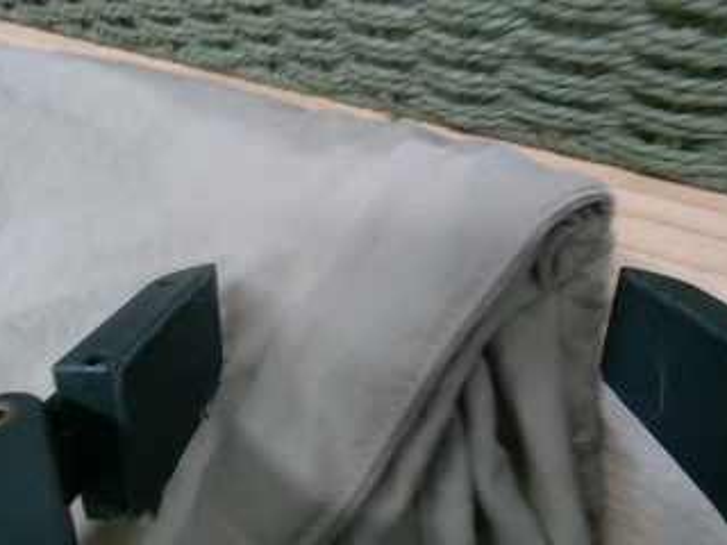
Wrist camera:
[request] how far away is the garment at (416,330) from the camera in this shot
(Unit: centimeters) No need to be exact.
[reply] 8
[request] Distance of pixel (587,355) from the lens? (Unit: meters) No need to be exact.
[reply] 0.09
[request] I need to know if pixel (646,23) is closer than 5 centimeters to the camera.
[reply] nope
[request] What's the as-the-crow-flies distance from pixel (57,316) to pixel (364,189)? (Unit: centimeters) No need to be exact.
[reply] 7
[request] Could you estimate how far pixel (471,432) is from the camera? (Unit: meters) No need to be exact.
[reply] 0.09
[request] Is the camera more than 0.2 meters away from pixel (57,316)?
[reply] nope
